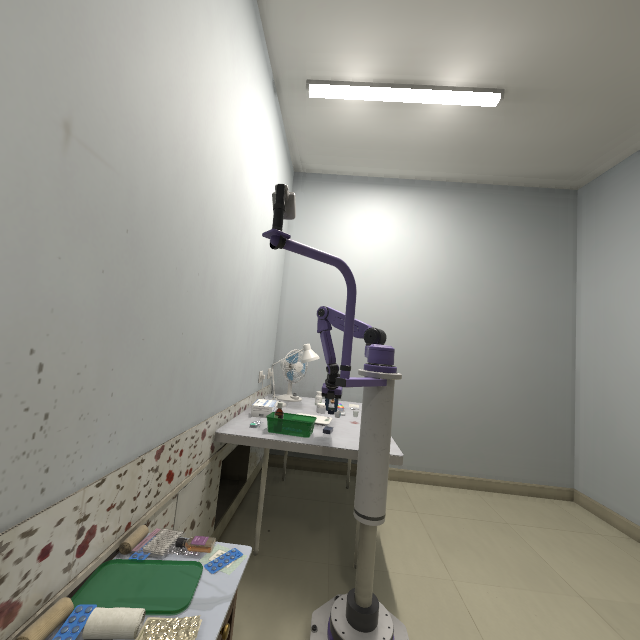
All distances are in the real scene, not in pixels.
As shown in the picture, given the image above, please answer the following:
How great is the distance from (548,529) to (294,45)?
11.052 ft

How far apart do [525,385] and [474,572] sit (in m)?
1.607

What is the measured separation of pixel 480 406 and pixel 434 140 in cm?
218.9

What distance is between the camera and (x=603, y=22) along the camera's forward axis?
4.600 ft

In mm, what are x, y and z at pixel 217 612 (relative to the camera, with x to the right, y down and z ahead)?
(-215, 614, 623)

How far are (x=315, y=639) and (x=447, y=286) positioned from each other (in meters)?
2.451

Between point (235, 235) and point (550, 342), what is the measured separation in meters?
2.735

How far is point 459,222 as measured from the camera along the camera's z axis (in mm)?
2719

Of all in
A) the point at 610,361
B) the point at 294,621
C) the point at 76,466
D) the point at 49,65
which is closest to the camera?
the point at 49,65

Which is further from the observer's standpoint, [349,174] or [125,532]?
[349,174]

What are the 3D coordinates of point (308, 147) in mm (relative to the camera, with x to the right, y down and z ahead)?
(-96, -1437, 2474)

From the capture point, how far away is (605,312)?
231.3 cm

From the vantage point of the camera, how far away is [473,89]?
1.791 m

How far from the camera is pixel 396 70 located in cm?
173.4

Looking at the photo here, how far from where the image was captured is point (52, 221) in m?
0.531

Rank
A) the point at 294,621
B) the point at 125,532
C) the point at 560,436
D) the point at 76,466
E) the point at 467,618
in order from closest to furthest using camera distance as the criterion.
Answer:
1. the point at 76,466
2. the point at 125,532
3. the point at 294,621
4. the point at 467,618
5. the point at 560,436

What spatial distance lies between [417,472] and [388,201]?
2.413 meters

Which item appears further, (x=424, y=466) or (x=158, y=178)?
(x=424, y=466)

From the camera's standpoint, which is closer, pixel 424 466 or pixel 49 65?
pixel 49 65

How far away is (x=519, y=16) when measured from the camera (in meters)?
1.410

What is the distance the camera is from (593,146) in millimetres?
2170

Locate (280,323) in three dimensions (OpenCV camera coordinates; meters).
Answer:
(-0.359, 0.032, 2.696)

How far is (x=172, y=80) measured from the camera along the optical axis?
2.758 feet
